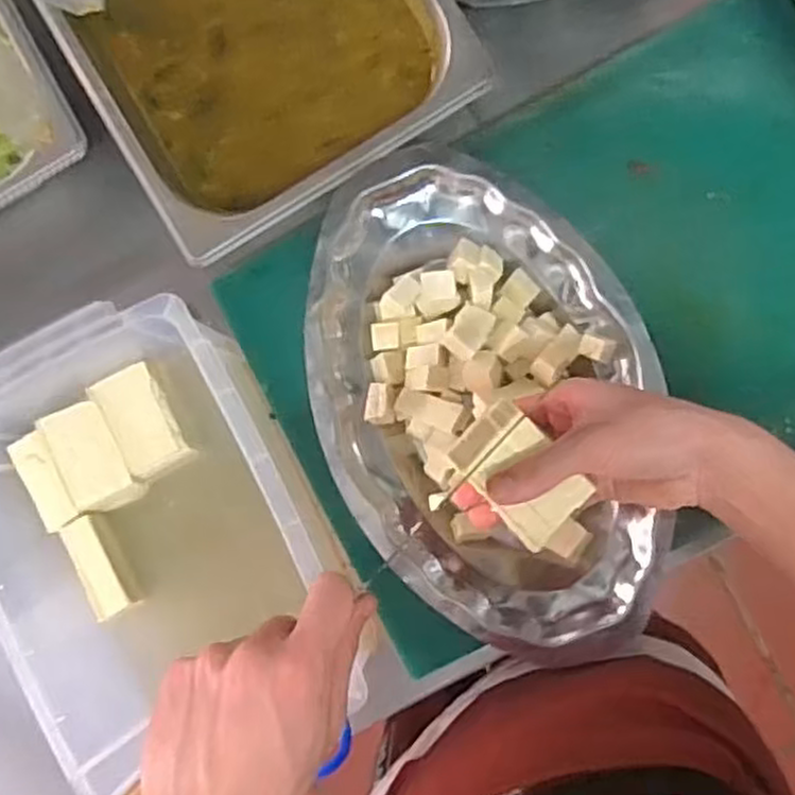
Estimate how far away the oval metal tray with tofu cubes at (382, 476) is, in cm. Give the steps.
Opposite edges: (482, 164), (482, 642)
Physical size ~ 35.7 cm
Size in the image = 642 - 164 = 478 px
Focal length ~ 790 px
Depth = focal length * physical size / size in the image = 790 * 35.7 / 478 = 59.0 cm
